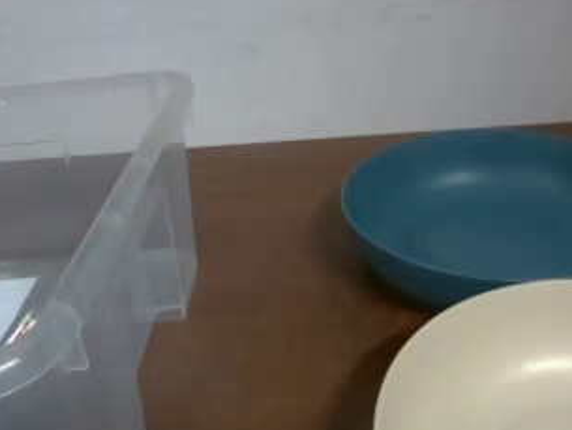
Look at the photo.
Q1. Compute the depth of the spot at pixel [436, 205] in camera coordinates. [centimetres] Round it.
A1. Close to 47 cm.

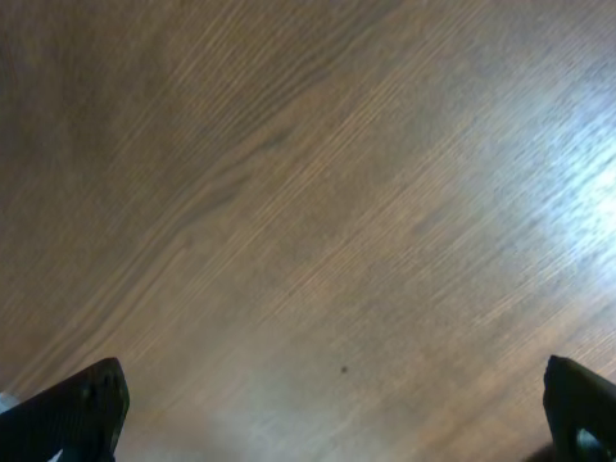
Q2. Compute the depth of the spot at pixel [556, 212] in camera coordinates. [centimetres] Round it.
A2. Close to 25 cm.

